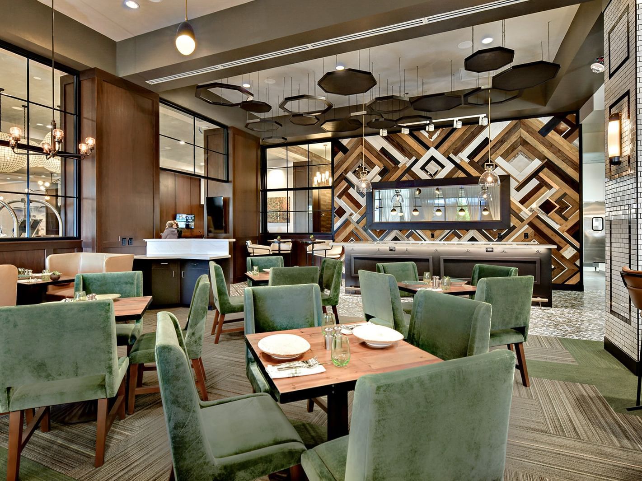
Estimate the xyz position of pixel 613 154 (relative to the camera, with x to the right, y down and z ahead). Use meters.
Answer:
(3.08, -0.91, 3.70)

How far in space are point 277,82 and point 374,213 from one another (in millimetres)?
3953

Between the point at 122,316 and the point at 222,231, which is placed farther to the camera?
the point at 222,231

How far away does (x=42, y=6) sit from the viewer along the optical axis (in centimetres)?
488

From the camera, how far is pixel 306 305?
8.25ft

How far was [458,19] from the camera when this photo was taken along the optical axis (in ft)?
13.5

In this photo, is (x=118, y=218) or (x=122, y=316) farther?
(x=118, y=218)

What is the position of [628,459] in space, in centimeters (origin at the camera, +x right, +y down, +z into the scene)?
(179, 127, 204)

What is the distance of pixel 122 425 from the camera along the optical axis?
2430 millimetres

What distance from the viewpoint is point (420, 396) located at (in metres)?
0.96

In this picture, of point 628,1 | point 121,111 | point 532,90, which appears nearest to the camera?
point 628,1

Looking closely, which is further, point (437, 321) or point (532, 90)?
point (532, 90)

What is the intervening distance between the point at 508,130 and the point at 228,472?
8.89 metres

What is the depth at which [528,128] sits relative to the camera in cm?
786

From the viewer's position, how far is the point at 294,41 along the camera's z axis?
464cm

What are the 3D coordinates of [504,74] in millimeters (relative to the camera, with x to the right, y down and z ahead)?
(2721, -2454, 5195)

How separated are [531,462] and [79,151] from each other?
21.9 feet

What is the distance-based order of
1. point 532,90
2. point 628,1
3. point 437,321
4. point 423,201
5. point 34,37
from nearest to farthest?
point 437,321 < point 628,1 < point 34,37 < point 532,90 < point 423,201

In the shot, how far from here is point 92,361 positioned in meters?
1.98

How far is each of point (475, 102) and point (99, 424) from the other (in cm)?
827

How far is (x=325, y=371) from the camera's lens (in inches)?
59.7

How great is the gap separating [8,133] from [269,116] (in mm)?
5742

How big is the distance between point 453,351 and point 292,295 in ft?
3.65
